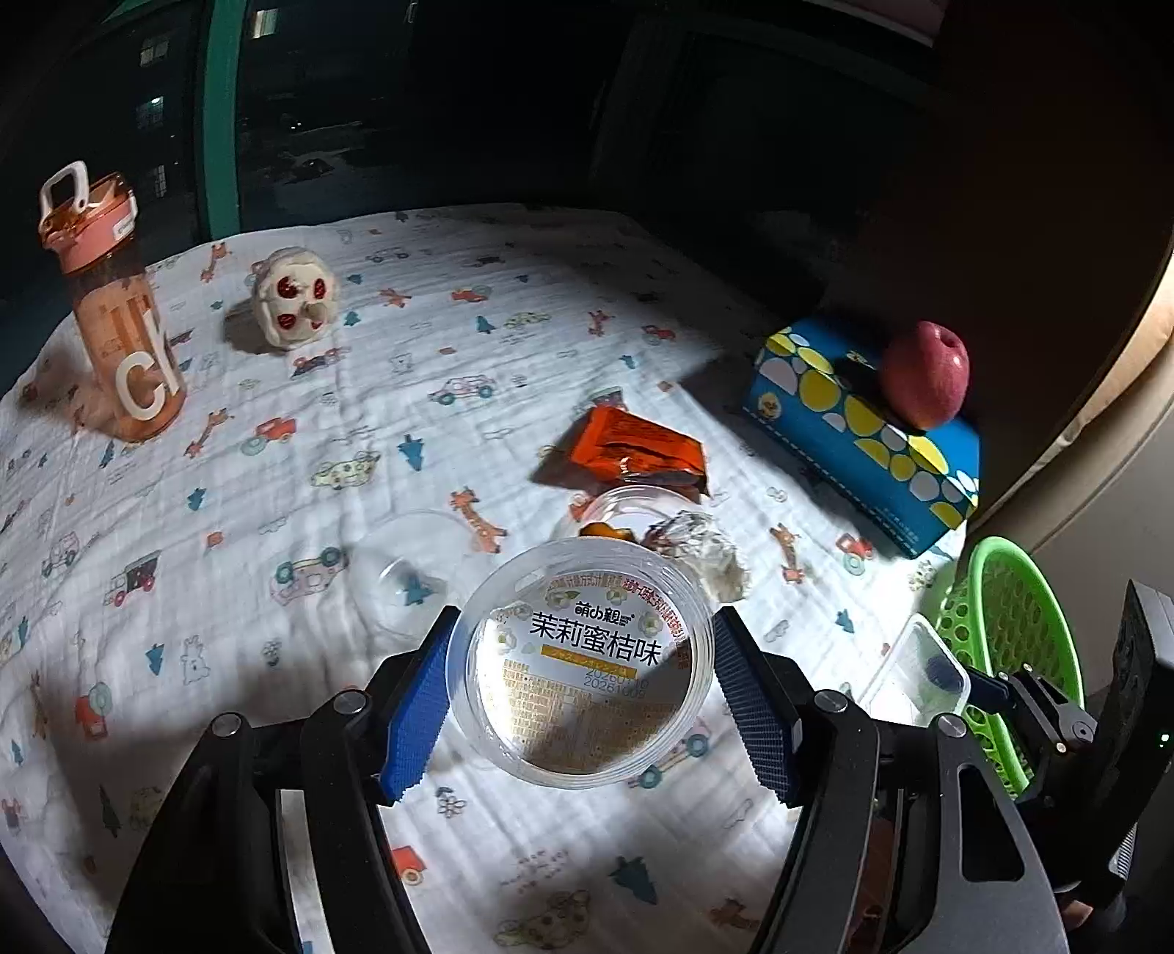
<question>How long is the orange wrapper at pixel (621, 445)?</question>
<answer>91 mm</answer>
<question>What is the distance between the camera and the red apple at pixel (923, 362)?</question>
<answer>257 mm</answer>
